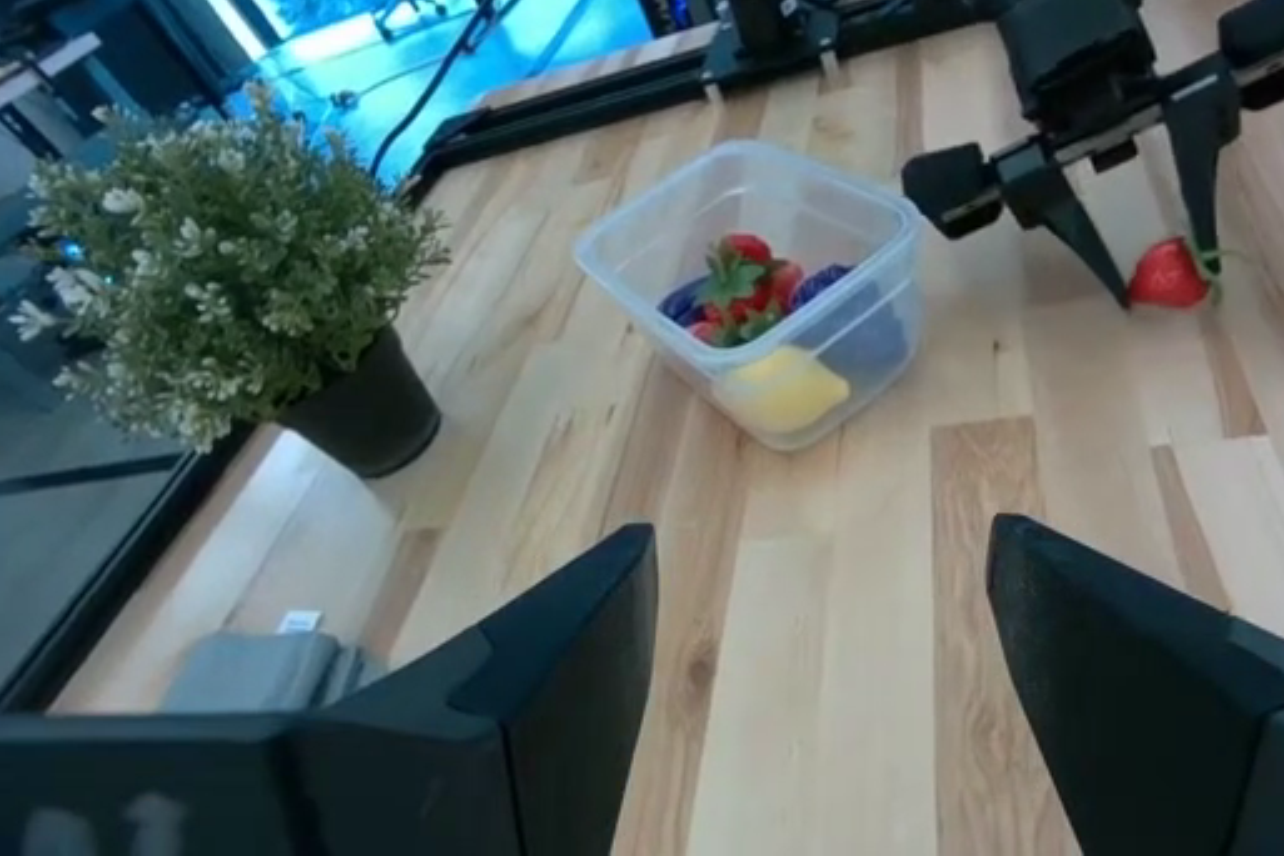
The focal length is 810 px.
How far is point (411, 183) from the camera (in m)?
0.81
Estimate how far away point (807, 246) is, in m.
0.46
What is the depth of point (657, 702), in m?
0.33
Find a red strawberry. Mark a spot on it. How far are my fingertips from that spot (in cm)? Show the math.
Where the fingertips would meet: pixel (819, 556), depth ≈ 11.0 cm
Red strawberry: pixel (1172, 284), depth ≈ 35.5 cm
Ahead = object depth - fingertip depth = 35.5 - 11.0 = 24.5 cm
Right of the fingertips ≈ 17.9 cm
Down from the fingertips ≈ -7.7 cm
Straight-line distance = √(ahead² + right² + down²) = √(24.5² + 17.9² + (-7.7)²) = 31.3 cm
